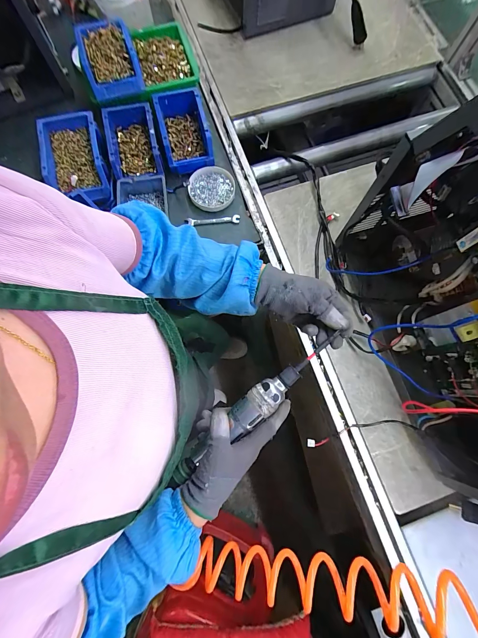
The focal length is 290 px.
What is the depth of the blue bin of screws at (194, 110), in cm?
64.6
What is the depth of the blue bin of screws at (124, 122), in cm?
62.3
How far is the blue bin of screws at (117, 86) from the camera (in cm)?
59.8
